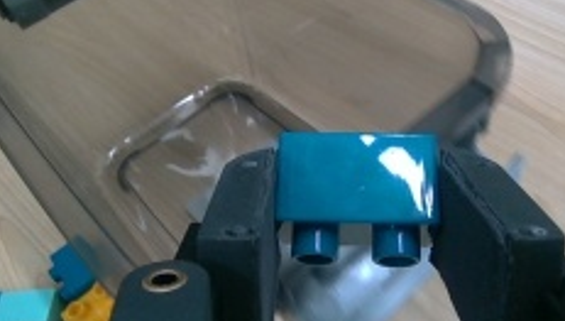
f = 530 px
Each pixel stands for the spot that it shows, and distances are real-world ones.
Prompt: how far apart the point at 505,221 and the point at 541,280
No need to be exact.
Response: 1 centimetre

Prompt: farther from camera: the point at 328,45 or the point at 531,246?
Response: the point at 328,45

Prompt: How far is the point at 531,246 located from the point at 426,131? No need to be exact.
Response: 10 centimetres

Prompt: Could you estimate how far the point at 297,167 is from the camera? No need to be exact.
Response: 10 centimetres

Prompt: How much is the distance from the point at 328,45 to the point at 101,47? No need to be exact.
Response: 14 centimetres

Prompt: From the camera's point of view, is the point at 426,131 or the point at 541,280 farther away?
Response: the point at 426,131

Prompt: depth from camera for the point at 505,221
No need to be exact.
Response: 7 centimetres

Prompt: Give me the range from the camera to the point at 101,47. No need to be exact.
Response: 33 centimetres

